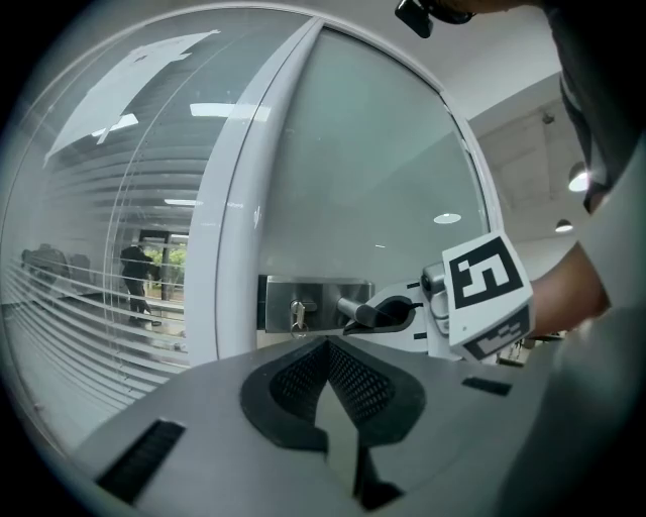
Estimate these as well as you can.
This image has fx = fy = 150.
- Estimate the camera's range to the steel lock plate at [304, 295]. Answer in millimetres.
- 191 mm
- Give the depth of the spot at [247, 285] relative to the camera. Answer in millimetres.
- 148 mm
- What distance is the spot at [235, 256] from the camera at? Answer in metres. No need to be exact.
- 0.14 m
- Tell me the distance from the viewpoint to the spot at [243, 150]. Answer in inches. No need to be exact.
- 6 in
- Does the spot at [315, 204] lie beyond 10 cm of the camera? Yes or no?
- Yes
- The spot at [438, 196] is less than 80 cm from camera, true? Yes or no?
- Yes
